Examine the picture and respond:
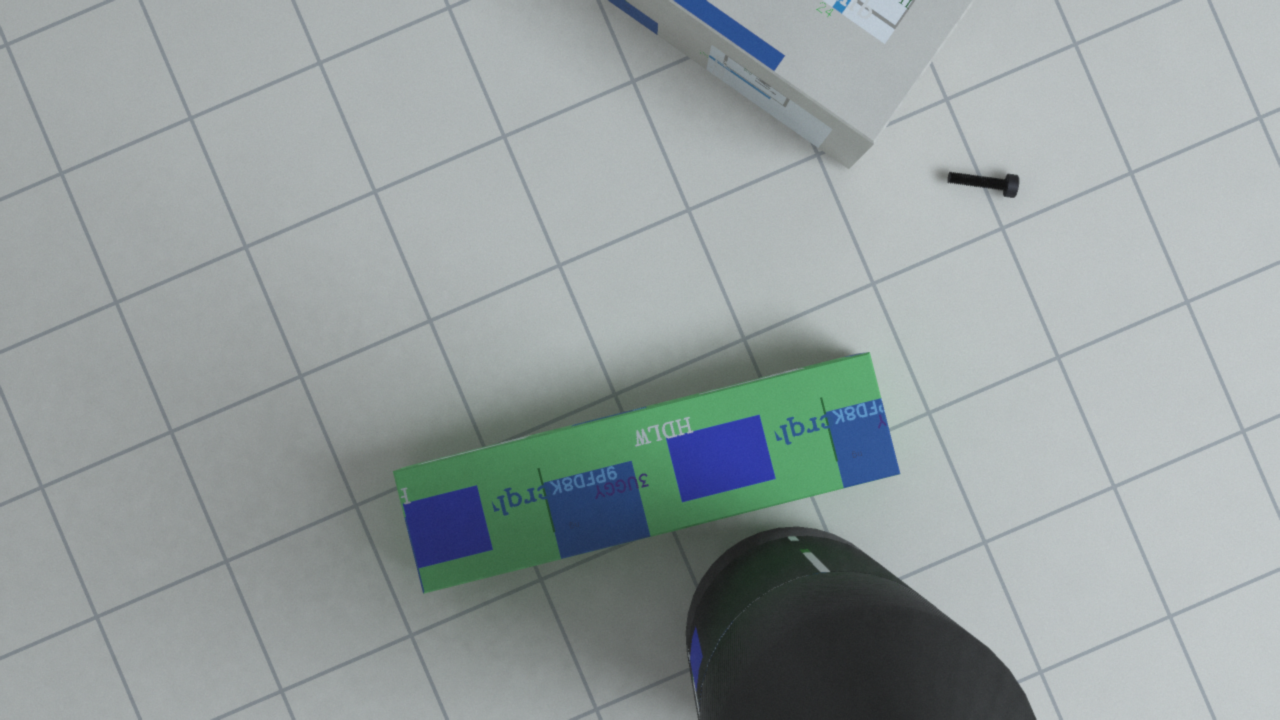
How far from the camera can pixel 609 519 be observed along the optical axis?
62.5 centimetres

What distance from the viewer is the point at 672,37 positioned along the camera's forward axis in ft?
2.13

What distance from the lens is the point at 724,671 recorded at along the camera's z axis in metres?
0.46

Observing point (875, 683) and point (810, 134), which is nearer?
point (875, 683)

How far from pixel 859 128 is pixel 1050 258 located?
0.12 metres

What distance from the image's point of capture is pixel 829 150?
65.3 centimetres

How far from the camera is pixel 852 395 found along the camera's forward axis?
0.63m

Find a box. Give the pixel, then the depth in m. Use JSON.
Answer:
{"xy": [646, 472], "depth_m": 0.625}

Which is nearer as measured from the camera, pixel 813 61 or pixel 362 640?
pixel 813 61

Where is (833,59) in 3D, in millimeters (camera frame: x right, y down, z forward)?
(70, -109, 592)

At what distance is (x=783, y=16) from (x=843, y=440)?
161 millimetres

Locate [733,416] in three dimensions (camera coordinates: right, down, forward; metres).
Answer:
(0.036, 0.022, 0.625)

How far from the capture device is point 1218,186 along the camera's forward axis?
664 mm

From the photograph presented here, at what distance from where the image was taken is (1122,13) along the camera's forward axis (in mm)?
665

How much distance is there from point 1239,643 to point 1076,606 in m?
0.07

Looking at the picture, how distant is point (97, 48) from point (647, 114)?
8.85 inches

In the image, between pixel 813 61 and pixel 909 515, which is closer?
pixel 813 61

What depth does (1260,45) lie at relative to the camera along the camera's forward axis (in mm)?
665
